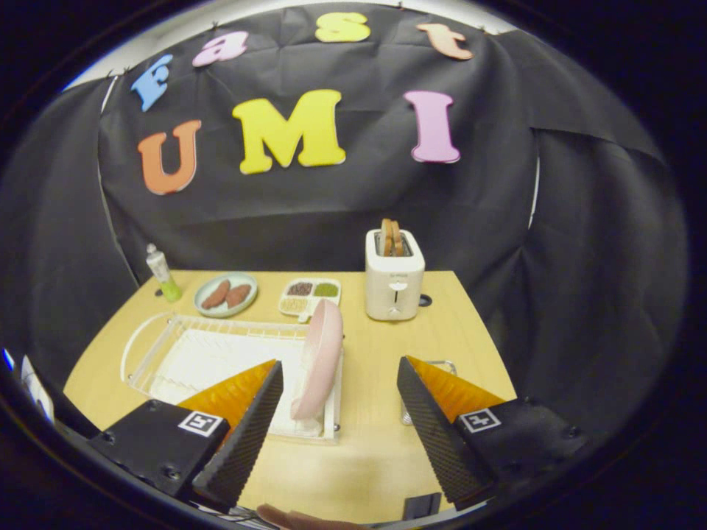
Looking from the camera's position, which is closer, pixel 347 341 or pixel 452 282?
pixel 347 341

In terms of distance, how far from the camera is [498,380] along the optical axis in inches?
13.92

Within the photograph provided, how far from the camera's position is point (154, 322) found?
0.503m

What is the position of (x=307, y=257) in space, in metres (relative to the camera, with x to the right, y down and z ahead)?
(-0.163, -0.032, 0.833)

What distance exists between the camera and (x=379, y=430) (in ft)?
0.974

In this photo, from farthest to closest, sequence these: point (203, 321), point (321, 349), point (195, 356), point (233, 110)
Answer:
point (233, 110)
point (203, 321)
point (195, 356)
point (321, 349)

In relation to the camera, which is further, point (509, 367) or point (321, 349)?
point (509, 367)

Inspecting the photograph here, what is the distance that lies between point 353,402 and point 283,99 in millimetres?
924

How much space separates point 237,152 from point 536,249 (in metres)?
1.123

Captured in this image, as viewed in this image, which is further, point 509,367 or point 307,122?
point 509,367

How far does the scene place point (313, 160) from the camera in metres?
0.660

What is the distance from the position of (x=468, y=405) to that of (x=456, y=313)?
1.743 feet

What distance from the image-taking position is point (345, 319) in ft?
1.875

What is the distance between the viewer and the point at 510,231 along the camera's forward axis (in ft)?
2.560

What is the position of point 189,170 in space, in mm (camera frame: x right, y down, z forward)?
(-576, -396, 628)

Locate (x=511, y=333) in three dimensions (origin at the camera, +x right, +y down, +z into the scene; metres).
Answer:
(0.689, 0.332, 0.814)

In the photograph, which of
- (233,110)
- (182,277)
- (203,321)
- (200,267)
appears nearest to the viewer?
(203,321)

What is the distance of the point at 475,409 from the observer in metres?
0.075

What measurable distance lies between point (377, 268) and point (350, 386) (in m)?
0.277

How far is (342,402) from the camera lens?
355 millimetres

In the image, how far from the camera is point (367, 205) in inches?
29.19

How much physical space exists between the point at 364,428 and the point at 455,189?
0.795m

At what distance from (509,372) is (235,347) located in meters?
1.045
